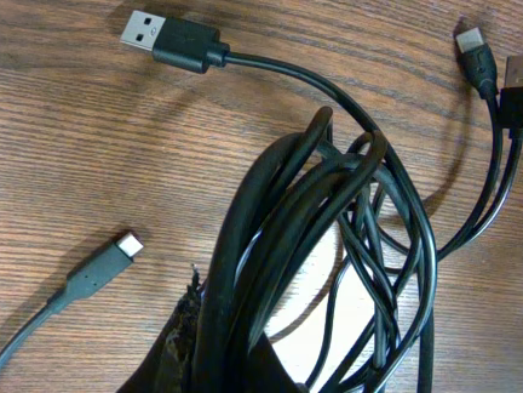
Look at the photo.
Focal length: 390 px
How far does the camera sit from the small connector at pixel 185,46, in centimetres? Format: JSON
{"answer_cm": 12.4}
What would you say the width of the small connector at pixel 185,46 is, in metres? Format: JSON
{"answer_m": 0.015}
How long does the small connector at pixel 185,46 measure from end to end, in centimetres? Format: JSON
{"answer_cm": 3.4}
